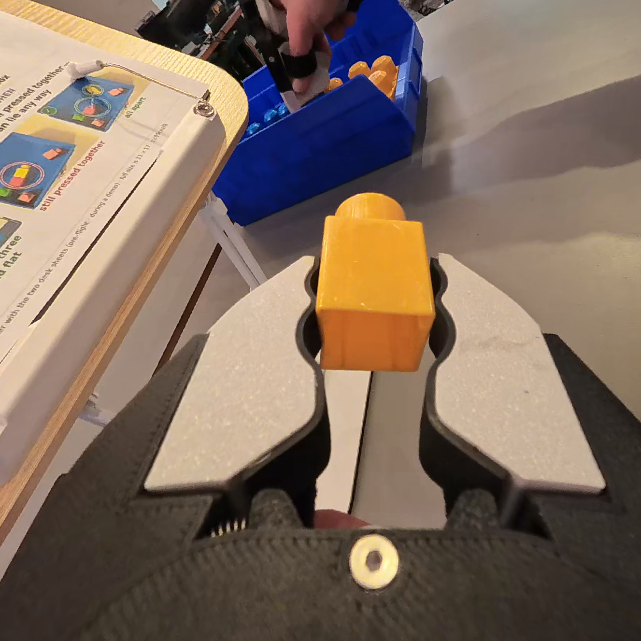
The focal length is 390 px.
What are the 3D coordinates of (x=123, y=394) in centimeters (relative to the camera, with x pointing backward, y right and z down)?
(-50.8, -22.4, 8.2)

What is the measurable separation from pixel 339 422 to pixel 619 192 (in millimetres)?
247

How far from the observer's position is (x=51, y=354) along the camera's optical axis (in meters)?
0.167

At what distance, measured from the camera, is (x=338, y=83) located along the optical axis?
471 millimetres

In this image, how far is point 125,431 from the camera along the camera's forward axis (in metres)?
0.077

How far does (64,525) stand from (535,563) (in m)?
0.065

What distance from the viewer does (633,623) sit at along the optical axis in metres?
0.042

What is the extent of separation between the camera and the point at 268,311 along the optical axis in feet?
0.334

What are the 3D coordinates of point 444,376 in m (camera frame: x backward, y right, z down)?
(-0.078, 0.026, 0.011)

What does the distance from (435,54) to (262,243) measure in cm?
34.5

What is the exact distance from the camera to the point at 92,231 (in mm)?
214

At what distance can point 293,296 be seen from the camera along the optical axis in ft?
0.348

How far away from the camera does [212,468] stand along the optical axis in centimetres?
6.9

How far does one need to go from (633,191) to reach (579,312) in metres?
0.095

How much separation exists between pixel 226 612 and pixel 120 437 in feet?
0.126

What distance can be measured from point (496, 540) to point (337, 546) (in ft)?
0.068

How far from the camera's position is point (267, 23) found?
15.27 inches

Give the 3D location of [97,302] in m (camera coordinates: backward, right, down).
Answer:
(-0.184, -0.093, -0.009)
